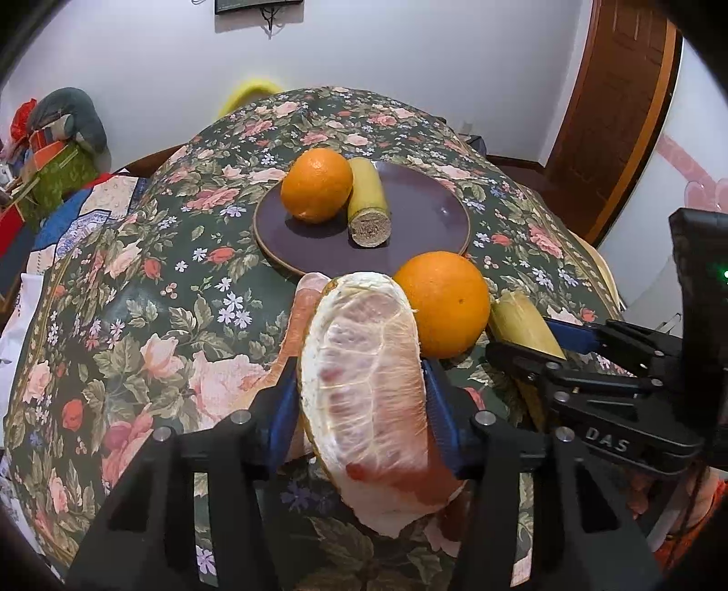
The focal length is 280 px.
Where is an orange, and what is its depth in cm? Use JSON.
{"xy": [446, 290], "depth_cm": 14.3}
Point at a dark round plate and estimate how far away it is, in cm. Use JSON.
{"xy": [431, 218], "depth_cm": 25.7}
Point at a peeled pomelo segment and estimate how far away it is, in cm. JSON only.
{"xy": [362, 384], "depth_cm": 9.8}
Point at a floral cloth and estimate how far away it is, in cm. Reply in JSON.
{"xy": [158, 321], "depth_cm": 15.9}
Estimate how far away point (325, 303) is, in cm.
10.4
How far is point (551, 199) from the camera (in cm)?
164.2
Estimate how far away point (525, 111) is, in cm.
145.4
